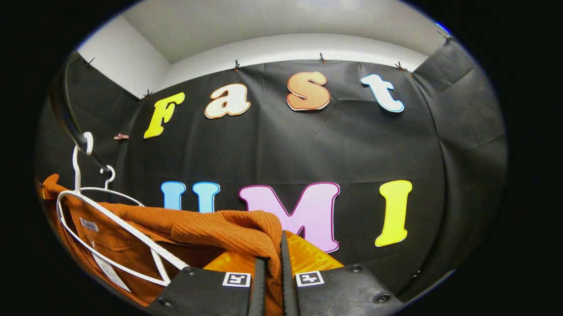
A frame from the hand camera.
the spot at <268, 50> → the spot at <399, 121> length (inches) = 62
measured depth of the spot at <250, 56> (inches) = 54
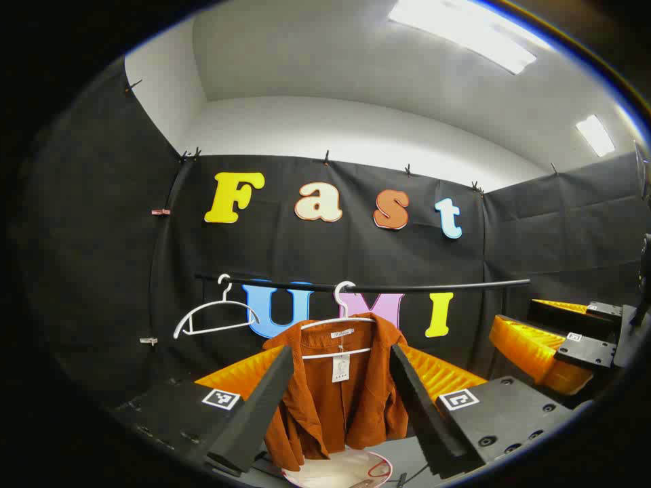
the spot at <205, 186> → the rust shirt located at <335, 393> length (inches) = 48
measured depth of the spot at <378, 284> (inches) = 39
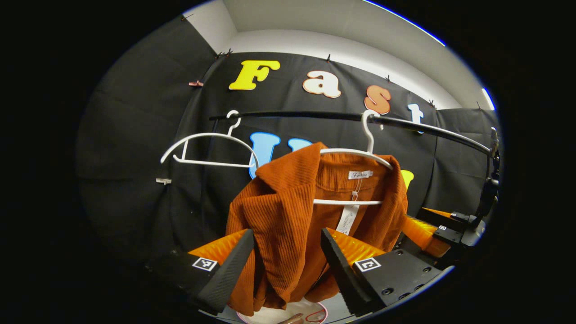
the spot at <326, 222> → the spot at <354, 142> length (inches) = 24
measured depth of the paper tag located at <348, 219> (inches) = 10
